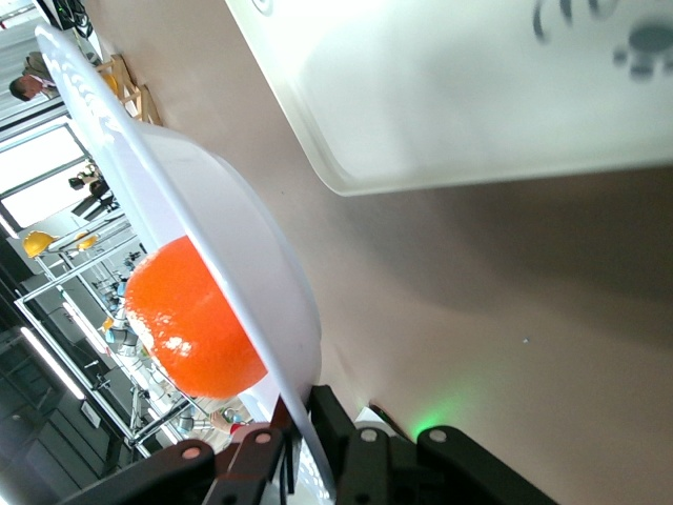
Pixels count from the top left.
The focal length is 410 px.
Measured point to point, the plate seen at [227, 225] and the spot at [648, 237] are 18.2 centimetres apart.
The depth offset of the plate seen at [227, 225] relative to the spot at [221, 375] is -3.8 centimetres.
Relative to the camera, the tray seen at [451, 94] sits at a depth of 22.1 centimetres.
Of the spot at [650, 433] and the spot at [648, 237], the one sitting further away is the spot at [650, 433].
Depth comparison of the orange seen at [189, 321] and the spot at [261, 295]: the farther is the orange seen at [189, 321].
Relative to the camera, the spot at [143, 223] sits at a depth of 23.9 centimetres.
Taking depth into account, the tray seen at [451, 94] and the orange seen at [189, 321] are 17.6 centimetres apart.
